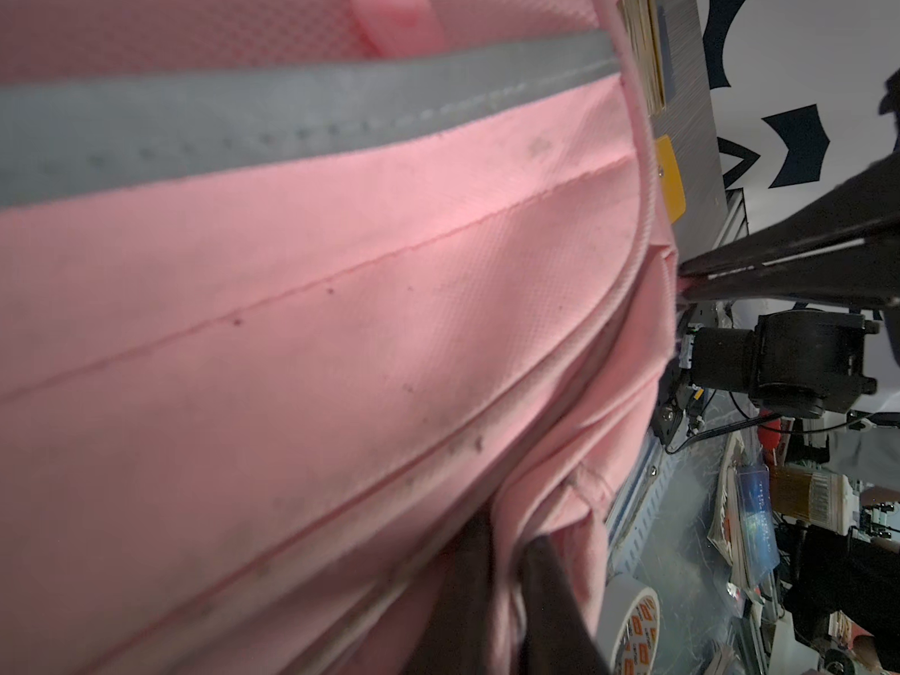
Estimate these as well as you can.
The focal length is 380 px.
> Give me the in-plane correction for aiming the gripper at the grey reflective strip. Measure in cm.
3.8 left and 8.6 up
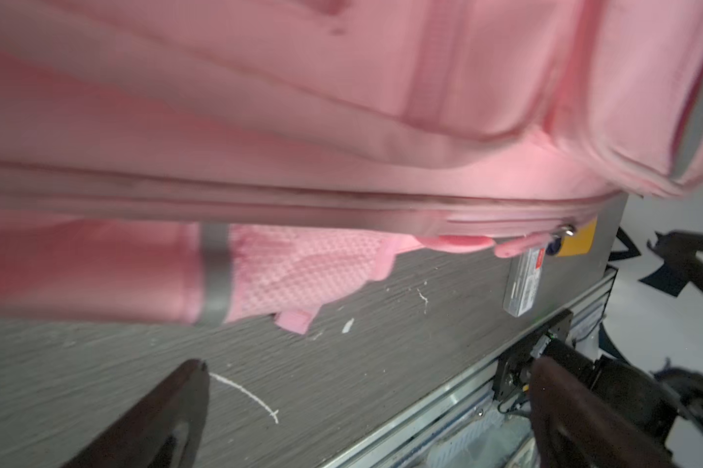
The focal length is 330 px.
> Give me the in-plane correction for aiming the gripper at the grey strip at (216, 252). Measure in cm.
4.4 left and 2.7 up
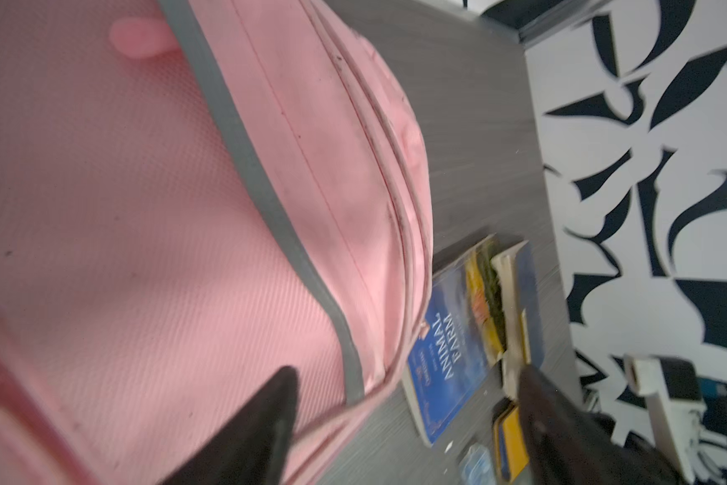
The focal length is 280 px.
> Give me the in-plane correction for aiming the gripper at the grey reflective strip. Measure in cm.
8.6 left and 8.5 up
